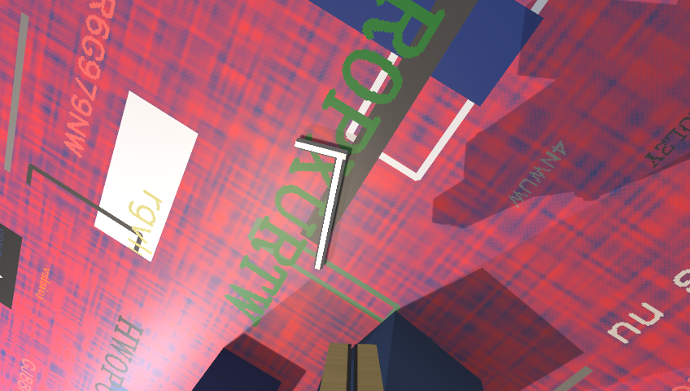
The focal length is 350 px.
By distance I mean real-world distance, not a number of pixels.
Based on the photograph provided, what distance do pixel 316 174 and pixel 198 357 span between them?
150mm

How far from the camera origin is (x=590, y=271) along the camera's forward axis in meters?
0.147

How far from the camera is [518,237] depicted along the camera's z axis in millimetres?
149

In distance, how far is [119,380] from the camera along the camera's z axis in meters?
0.246

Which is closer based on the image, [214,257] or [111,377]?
[214,257]

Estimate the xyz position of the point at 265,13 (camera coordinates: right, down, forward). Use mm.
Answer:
(-32, -74, 141)

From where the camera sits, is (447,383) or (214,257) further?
(214,257)

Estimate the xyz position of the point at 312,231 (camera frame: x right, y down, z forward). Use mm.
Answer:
(-16, 18, 170)

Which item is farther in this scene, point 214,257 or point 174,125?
point 214,257

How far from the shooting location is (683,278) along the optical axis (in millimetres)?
139

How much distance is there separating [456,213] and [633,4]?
92 millimetres

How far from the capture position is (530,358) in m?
0.167

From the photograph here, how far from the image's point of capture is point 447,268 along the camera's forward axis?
161mm

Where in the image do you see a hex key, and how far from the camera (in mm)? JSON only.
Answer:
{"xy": [332, 192], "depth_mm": 156}

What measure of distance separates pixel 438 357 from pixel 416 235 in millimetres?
63

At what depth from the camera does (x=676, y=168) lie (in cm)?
12.7

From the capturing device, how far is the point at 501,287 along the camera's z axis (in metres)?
0.158

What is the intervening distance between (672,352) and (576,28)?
144mm
